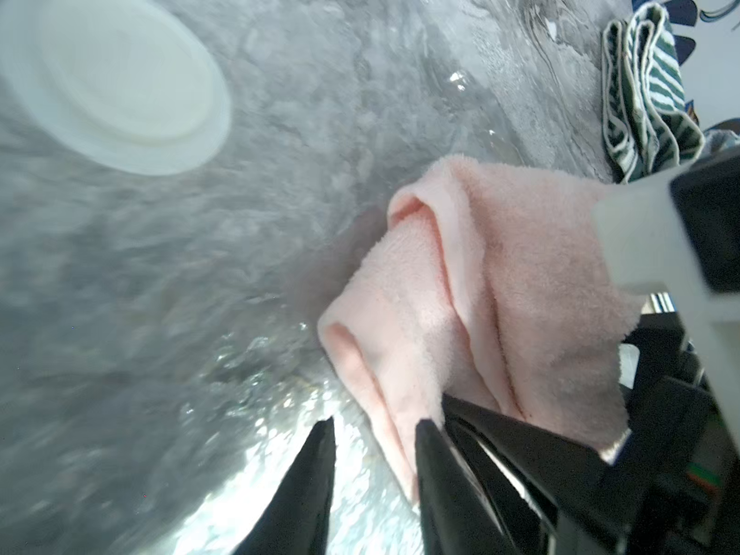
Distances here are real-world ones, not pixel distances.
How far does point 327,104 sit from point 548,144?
212 mm

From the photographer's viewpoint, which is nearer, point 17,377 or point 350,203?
point 17,377

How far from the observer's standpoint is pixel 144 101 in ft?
0.33

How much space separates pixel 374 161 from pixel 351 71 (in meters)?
0.04

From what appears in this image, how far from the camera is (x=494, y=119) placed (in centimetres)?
21.3

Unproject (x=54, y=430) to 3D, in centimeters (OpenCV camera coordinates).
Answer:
(-8.5, 3.9, 8.7)

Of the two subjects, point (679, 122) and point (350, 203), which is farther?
point (679, 122)

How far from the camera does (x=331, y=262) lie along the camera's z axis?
13.6 centimetres

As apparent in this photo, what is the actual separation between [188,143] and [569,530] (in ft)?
0.55

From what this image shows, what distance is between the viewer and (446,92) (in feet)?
0.60

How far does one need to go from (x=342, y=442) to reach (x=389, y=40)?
0.19 m

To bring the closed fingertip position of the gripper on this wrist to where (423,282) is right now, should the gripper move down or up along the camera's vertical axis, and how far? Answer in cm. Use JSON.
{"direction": "up", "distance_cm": 4.5}

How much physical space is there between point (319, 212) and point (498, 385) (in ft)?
0.42

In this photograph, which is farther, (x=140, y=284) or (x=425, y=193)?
(x=425, y=193)

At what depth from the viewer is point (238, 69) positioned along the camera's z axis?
117 millimetres

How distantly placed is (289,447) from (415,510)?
77mm

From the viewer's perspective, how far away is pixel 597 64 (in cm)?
33.8

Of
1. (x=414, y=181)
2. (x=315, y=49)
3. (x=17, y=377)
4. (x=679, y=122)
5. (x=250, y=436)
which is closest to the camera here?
(x=17, y=377)

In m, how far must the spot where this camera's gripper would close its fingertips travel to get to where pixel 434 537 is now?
0.03

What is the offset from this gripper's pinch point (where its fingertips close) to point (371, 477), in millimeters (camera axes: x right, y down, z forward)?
(-2, 37, 46)

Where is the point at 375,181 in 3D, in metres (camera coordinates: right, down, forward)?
(0.003, -0.044, 0.152)

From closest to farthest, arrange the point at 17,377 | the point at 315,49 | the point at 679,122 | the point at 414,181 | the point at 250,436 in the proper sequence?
the point at 17,377 → the point at 250,436 → the point at 315,49 → the point at 414,181 → the point at 679,122

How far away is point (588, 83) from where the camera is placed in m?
0.32

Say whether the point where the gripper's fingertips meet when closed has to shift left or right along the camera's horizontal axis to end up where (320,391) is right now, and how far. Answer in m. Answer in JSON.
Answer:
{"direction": "left", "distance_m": 0.023}

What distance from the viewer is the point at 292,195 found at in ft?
0.42

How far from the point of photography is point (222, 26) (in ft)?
0.38

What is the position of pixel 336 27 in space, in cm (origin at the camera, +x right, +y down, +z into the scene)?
(-1.6, -11.0, 14.2)
